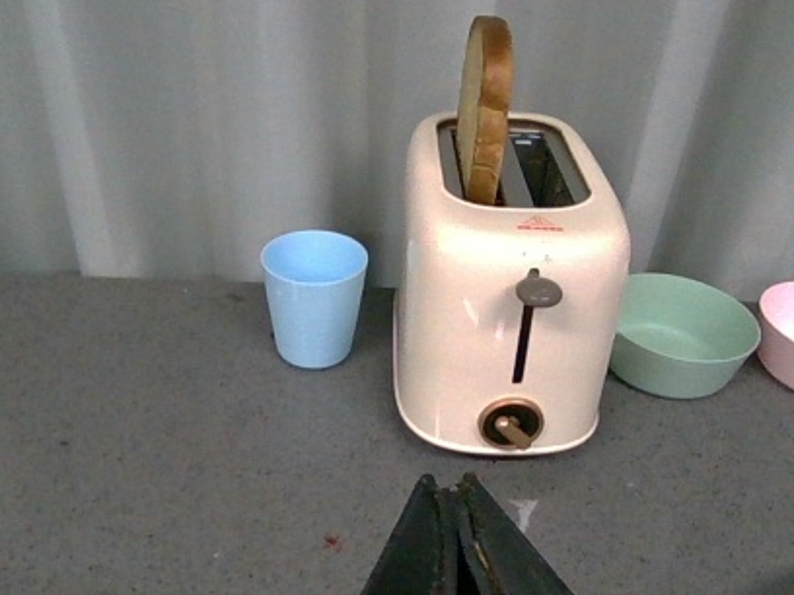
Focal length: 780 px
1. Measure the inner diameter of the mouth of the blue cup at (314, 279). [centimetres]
about 7.0 centimetres
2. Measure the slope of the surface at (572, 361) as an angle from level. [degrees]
about 89 degrees
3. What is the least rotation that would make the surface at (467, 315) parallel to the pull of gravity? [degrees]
about 0 degrees
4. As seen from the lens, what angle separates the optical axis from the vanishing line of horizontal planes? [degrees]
about 31 degrees
